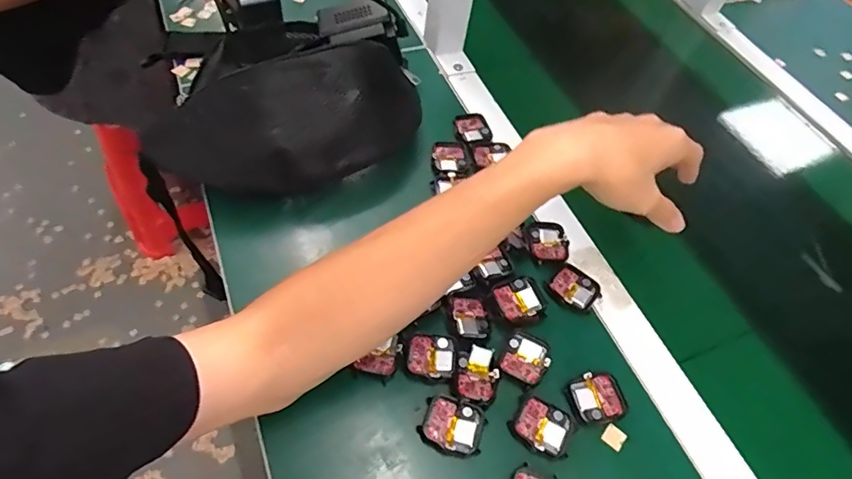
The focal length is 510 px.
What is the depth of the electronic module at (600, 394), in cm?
40.6
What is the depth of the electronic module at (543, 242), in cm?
48.5
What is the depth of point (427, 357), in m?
0.406
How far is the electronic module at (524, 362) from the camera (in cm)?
41.8
